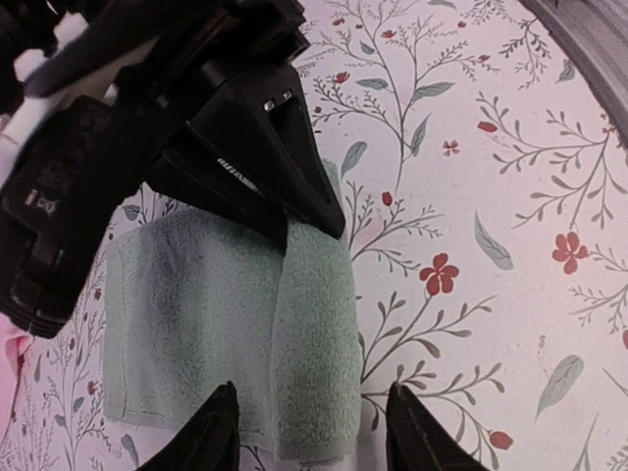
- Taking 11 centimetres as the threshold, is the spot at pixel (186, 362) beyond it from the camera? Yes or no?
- Yes.
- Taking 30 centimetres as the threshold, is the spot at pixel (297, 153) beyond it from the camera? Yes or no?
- No.
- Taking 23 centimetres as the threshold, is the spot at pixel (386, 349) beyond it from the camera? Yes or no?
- No.
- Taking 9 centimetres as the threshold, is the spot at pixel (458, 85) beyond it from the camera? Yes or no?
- Yes.
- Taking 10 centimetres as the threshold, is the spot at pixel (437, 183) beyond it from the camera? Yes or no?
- Yes.
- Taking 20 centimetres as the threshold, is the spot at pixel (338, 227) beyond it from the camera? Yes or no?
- No.
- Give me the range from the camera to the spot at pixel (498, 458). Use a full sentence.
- From the look of it, the spot at pixel (498, 458) is 9.8 centimetres from the camera.
